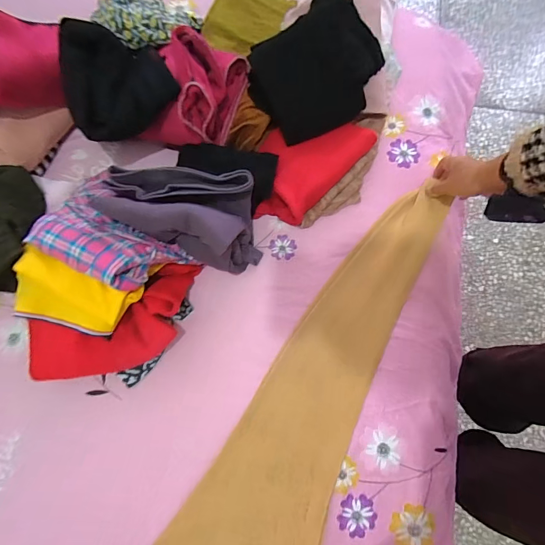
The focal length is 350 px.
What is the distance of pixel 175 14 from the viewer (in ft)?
2.332

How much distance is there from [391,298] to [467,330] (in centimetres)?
65.9

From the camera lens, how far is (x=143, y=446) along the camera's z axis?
21.43 inches

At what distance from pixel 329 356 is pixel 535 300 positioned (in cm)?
92.9

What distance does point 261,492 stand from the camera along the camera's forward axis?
1.694 feet

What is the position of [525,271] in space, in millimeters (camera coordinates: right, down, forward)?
(821, -4, 1151)

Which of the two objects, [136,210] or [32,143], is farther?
[32,143]

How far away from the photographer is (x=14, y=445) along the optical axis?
53.0 centimetres

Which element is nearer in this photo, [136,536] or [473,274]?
[136,536]

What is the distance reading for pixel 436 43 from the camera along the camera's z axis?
0.733 meters

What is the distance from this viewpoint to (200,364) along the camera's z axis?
57.0 cm

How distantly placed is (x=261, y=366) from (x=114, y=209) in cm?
32.3

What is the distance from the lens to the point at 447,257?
645mm

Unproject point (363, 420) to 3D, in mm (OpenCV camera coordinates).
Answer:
(142, 232, 554)

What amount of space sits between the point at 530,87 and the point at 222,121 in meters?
1.302

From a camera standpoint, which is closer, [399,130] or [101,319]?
[101,319]

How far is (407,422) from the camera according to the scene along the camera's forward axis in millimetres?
556

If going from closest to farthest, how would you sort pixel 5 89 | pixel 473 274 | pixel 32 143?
pixel 5 89
pixel 32 143
pixel 473 274

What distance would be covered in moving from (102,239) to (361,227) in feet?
1.383

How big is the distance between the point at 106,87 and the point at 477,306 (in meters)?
1.146

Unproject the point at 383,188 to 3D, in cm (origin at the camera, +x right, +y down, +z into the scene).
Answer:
(20.2, -15.3, 64.8)

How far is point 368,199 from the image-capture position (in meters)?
0.644

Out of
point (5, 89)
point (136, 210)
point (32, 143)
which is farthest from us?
point (32, 143)
